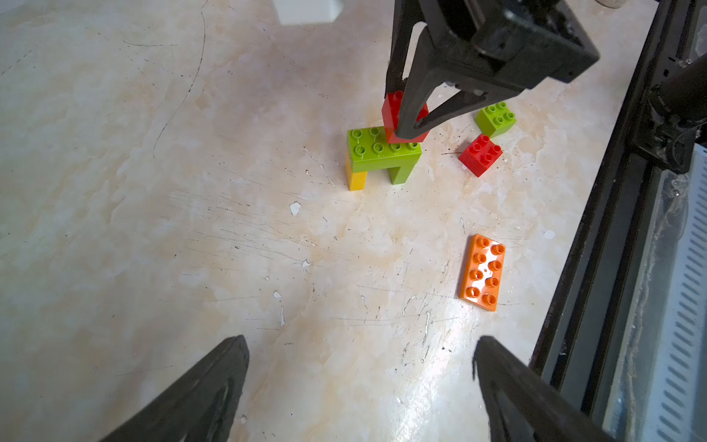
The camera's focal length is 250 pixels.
From fingertips to the yellow leg at (358, 179), what's the distance? A rough figure will do. Don't use digits. Answer: seventeen centimetres
